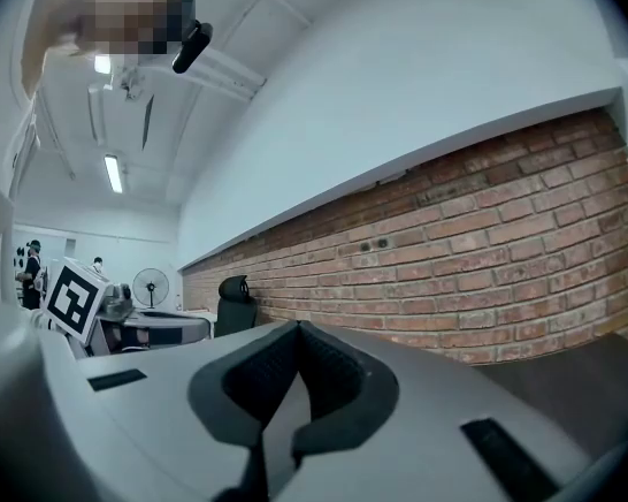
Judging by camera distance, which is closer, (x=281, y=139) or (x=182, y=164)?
(x=281, y=139)

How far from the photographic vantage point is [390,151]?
0.474m

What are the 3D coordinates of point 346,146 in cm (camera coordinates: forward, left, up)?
(57.9, -12.8, 38.8)

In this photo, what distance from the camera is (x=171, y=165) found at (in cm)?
227.8

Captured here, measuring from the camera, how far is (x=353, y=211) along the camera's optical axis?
715 mm

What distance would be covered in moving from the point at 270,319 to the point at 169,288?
365.1 centimetres

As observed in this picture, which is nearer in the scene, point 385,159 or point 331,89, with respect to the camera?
point 385,159

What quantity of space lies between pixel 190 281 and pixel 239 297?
2.524 m

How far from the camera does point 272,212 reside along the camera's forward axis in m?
0.870

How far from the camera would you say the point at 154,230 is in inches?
119.45

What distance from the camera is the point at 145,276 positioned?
2.517 meters

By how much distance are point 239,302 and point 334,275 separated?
0.675 m

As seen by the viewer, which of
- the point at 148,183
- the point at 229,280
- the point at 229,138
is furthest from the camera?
the point at 148,183

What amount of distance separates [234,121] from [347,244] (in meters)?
1.879

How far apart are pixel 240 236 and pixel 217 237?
44.0cm

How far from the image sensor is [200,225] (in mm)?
1915

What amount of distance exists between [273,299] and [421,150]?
3.407ft

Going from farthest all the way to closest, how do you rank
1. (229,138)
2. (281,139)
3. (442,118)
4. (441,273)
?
(229,138) > (281,139) > (441,273) > (442,118)

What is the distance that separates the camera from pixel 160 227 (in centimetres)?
314.0

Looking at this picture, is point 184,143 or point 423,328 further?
point 184,143

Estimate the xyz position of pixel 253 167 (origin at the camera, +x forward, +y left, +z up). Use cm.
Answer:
(105.0, 40.7, 56.3)

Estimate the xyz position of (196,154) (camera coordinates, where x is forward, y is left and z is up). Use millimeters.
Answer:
(2202, 1908, 1540)

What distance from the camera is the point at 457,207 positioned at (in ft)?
1.514
